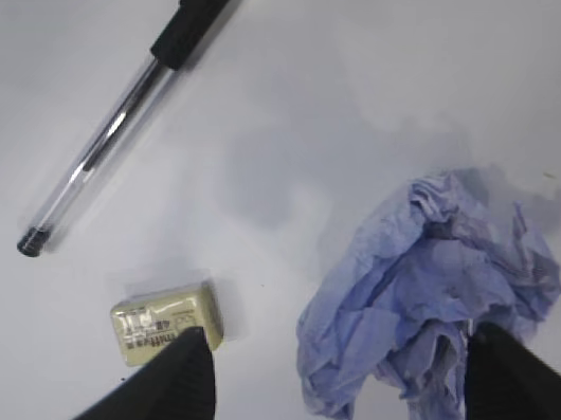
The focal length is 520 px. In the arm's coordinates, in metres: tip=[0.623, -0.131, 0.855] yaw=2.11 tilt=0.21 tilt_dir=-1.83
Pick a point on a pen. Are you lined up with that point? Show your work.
Pen: at (196, 15)
Going straight down, the gripper lands at: (340, 328)
Gap right in the picture ≈ -0.050 m
Gap up in the picture ≈ 0.076 m
Picture right, in the arm's axes = (cos(yaw), sin(yaw)) = (cos(2.11), sin(2.11)) = (-0.513, 0.858)
Picture up, in the arm's axes = (-sin(yaw), cos(yaw)) = (-0.858, -0.513)
Move = gap right × picture right + gap up × picture up = -0.050 × (-0.513, 0.858) + 0.076 × (-0.858, -0.513) = (-0.040, -0.082) m
Goal = tip + move = (0.623, -0.131) + (-0.040, -0.082) = (0.583, -0.213) m
Length of the move = √((-0.040)² + (-0.082)²) = 0.091 m
Lined up (within 0.02 m)? 0.091 ≥ 0.02, so no
